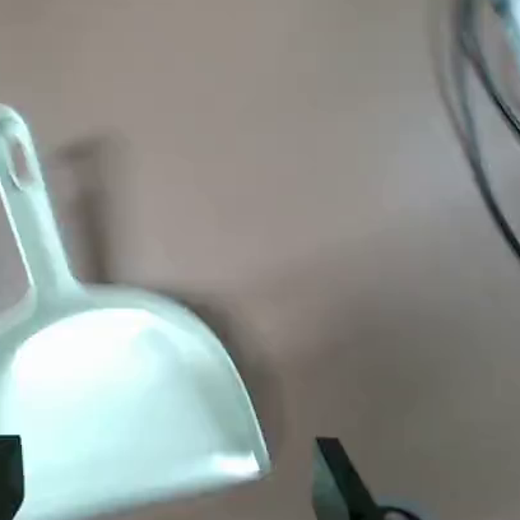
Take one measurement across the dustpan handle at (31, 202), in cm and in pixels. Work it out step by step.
True size ≈ 2.9 cm
Edges: (6, 211), (48, 196)
Apparent size = √((48 - 6)² + (211 - 196)²) = 45 px
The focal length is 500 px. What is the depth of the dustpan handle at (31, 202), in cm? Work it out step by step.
Depth = focal length × true size / apparent size = 500 × 2.9 / 45 = 32.2 cm
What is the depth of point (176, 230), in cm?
40.2
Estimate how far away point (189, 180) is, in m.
0.403
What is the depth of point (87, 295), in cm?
37.8
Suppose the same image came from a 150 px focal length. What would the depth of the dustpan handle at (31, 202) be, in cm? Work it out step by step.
Depth = focal length × true size / apparent size = 150 × 2.9 / 45 = 9.7 cm
